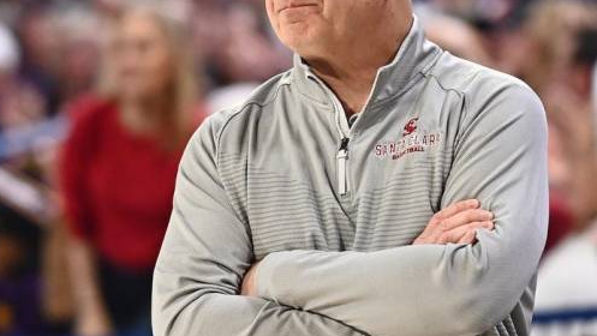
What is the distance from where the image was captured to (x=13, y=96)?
1821cm

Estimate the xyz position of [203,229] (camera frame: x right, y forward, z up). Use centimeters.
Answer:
(-16, 539, -10)

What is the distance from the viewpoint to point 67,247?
12.3 m

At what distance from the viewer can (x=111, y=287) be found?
465 inches

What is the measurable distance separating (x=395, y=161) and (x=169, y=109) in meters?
6.08

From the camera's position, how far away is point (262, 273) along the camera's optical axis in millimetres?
5213

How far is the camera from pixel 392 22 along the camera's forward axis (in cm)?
547

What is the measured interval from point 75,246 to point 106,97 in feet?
2.09

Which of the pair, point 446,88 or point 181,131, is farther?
point 181,131

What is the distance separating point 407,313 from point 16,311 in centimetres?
843

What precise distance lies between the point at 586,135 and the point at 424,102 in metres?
5.51

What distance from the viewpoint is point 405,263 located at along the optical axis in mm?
4967

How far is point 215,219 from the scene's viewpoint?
212 inches

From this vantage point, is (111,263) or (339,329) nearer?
(339,329)

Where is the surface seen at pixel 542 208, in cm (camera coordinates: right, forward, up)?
(39, 520, -6)

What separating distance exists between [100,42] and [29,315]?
5.03 m

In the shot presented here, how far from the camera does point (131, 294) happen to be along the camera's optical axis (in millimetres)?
11748

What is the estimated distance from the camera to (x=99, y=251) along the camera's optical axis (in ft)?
38.9

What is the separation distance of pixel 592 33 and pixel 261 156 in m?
6.66

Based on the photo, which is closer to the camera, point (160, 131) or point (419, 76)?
point (419, 76)

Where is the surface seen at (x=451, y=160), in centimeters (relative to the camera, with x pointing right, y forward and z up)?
(25, 523, 1)
